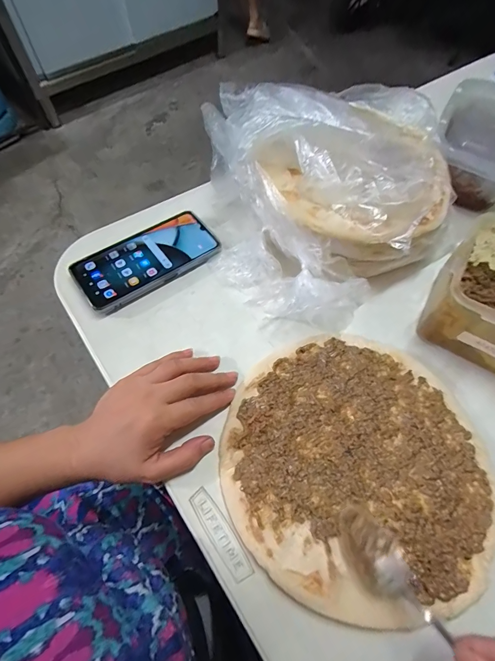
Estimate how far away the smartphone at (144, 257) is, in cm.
40.9
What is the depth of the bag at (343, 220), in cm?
41.0
